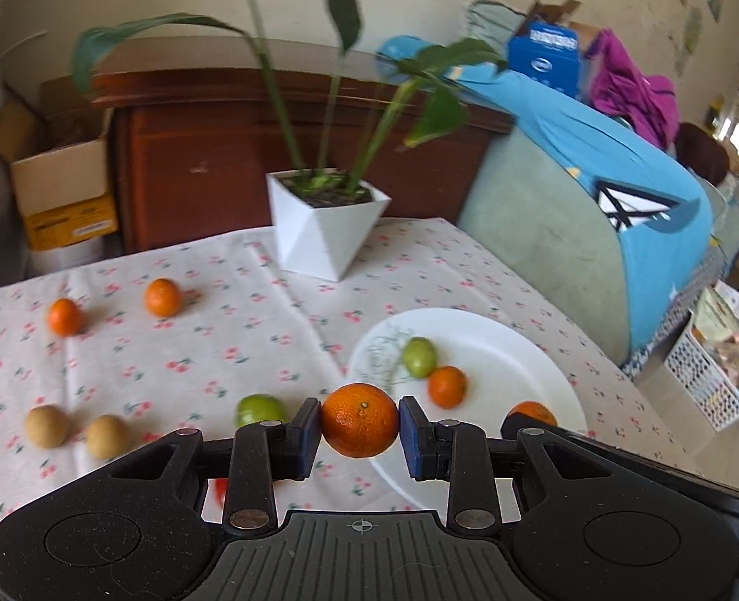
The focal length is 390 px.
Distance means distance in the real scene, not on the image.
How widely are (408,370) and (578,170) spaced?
33.9 cm

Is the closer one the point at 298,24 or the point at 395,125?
the point at 395,125

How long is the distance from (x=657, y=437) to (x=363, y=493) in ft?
1.06

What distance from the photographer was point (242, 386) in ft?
0.83

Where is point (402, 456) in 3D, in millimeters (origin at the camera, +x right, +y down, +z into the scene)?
(21, 100, 232)

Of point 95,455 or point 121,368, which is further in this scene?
point 121,368

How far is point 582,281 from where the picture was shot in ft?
1.44

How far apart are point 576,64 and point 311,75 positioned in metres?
0.46

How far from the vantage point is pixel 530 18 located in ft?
1.54

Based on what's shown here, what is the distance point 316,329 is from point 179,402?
0.12 meters

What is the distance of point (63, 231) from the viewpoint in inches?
14.94

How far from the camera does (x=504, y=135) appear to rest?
49.4 centimetres

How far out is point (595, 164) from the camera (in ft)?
1.28

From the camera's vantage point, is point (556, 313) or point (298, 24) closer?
point (556, 313)

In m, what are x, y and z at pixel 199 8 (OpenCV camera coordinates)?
(-0.295, -0.520, 0.485)

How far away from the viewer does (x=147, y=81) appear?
228 millimetres

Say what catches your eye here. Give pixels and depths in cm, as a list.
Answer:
- orange mandarin [360,416]: 12.9 cm
- cherry-print cloth [270,329]: 30.2 cm
- green fruit [258,409]: 21.5 cm
- white plate [511,349]: 33.9 cm
- white plant pot [327,226]: 32.2 cm

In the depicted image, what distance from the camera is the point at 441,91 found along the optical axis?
6.52 inches
